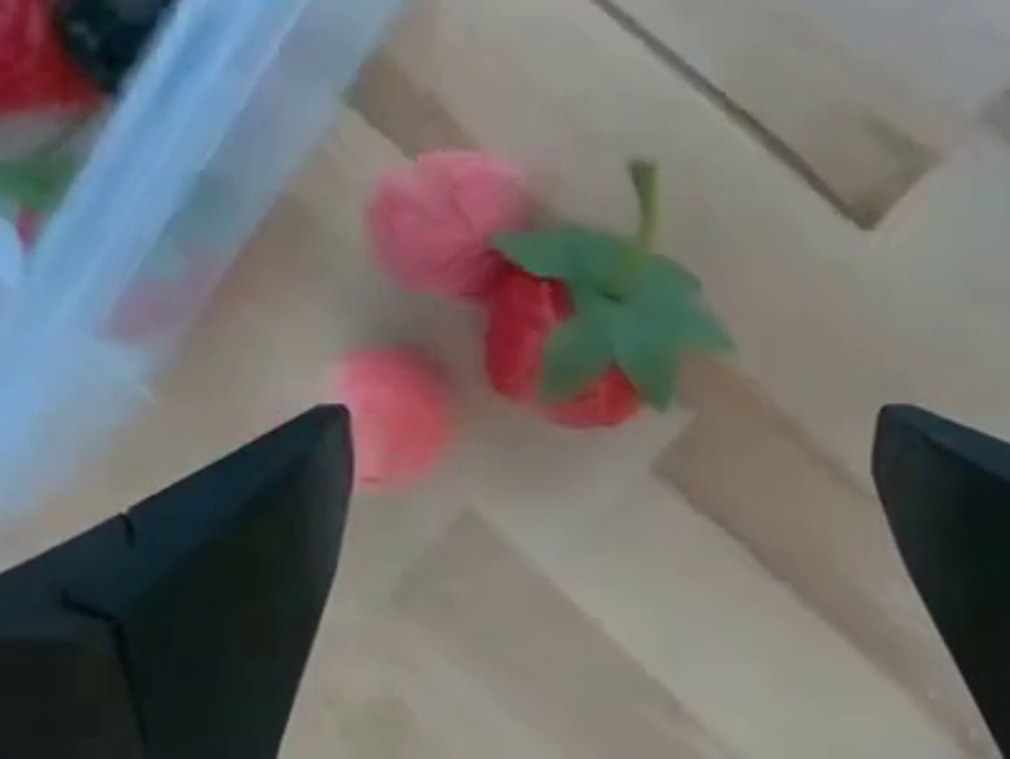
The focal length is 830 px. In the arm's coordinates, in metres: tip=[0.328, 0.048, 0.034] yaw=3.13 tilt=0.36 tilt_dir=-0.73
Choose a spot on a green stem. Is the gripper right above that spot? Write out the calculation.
Green stem: at (645, 173)
Going straight down, the gripper lands at: (664, 404)
Error right in the picture: about -0.007 m
Error up in the picture: about 0.036 m
Picture right, in the arm's axes = (cos(yaw), sin(yaw)) = (cos(3.13), sin(3.13)) = (-1.000, 0.012)
Picture up, in the arm's axes = (-sin(yaw), cos(yaw)) = (-0.012, -1.000)
Move = error right * picture right + error up * picture up = -0.007 * (-1.000, 0.012) + 0.036 * (-0.012, -1.000) = (0.007, -0.036) m
Goal = tip + move = (0.328, 0.048) + (0.007, -0.036) = (0.335, 0.012) m
Length of the move = sqrt(0.007^2 + (-0.036)^2) = 0.037 m
Lined up (within 0.02 m)? 0.037 >= 0.02, so no
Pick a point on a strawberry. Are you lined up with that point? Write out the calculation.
Strawberry: at (600, 316)
Going straight down, the gripper lands at: (664, 404)
Error right in the picture: about -0.010 m
Error up in the picture: about 0.014 m
Picture right, in the arm's axes = (cos(yaw), sin(yaw)) = (cos(3.13), sin(3.13)) = (-1.000, 0.012)
Picture up, in the arm's axes = (-sin(yaw), cos(yaw)) = (-0.012, -1.000)
Move = error right * picture right + error up * picture up = -0.010 * (-1.000, 0.012) + 0.014 * (-0.012, -1.000) = (0.010, -0.014) m
Goal = tip + move = (0.328, 0.048) + (0.010, -0.014) = (0.338, 0.034) m
Length of the move = sqrt(0.010^2 + (-0.014)^2) = 0.017 m
Lined up (within 0.02 m)? 0.017 < 0.02, so yes
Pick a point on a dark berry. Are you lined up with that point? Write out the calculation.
Dark berry: at (115, 6)
Going straight down, the gripper lands at: (664, 404)
Error right in the picture: about -0.097 m
Error up in the picture: about 0.066 m
Picture right, in the arm's axes = (cos(yaw), sin(yaw)) = (cos(3.13), sin(3.13)) = (-1.000, 0.012)
Picture up, in the arm's axes = (-sin(yaw), cos(yaw)) = (-0.012, -1.000)
Move = error right * picture right + error up * picture up = -0.097 * (-1.000, 0.012) + 0.066 * (-0.012, -1.000) = (0.096, -0.067) m
Goal = tip + move = (0.328, 0.048) + (0.096, -0.067) = (0.424, -0.019) m
Length of the move = sqrt(0.096^2 + (-0.067)^2) = 0.117 m
Lined up (within 0.02 m)? 0.117 >= 0.02, so no
